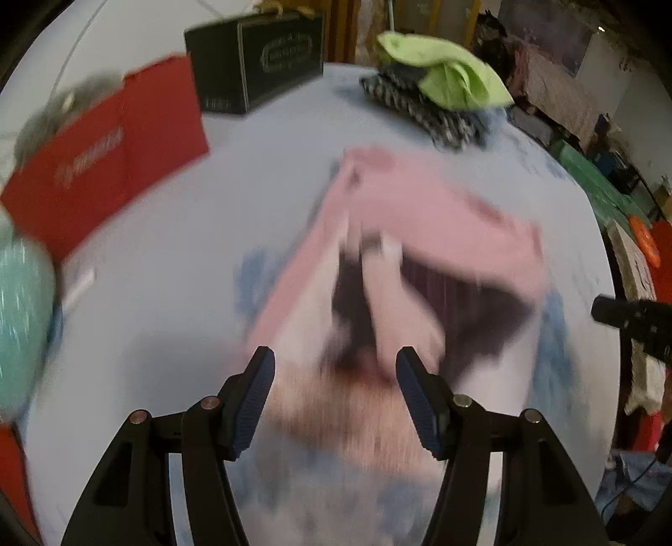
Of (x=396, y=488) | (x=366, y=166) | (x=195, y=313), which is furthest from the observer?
(x=366, y=166)

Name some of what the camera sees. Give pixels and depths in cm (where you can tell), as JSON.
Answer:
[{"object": "pink garment", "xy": [424, 210], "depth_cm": 26.4}, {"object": "round table", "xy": [177, 261], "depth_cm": 23.4}, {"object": "black box", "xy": [261, 59]}, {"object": "checked cloth", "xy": [424, 109], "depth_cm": 31.7}, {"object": "green garment", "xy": [445, 72], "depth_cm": 23.8}, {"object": "red box", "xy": [109, 168]}]

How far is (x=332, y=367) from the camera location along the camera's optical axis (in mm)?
185

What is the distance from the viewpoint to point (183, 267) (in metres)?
0.23

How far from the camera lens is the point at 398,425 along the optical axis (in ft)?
0.54

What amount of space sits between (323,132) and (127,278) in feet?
1.08

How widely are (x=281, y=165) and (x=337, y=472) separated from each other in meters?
0.33

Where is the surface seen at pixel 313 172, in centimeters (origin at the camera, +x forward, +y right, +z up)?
(29.8, -2.6, 13.3)

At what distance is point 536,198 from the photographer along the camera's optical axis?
0.32 meters

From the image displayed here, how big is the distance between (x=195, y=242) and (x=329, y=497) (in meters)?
0.27

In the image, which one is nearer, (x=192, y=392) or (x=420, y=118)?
(x=192, y=392)

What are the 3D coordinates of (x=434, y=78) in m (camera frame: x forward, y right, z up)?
(0.258, 0.139, 0.282)

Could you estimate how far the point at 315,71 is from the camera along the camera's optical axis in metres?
0.42

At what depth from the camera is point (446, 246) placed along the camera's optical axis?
24.4 centimetres

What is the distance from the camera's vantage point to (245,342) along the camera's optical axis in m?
0.20

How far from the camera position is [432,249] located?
0.790ft

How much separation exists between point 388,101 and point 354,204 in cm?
23.9
